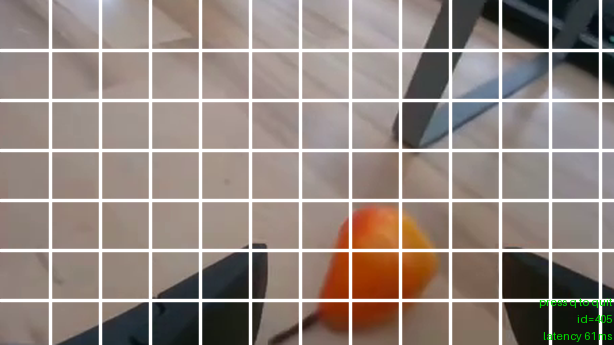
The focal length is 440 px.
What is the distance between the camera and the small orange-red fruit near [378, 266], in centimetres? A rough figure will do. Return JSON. {"value_cm": 11}
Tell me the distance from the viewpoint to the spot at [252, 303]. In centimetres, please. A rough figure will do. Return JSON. {"value_cm": 10}
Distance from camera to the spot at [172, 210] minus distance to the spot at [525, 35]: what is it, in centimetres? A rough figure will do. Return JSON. {"value_cm": -20}
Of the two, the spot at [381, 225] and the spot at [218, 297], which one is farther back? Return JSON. {"value": "spot at [381, 225]"}
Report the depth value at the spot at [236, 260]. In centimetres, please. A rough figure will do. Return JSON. {"value_cm": 10}
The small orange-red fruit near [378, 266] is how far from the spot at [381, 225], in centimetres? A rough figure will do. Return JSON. {"value_cm": 1}
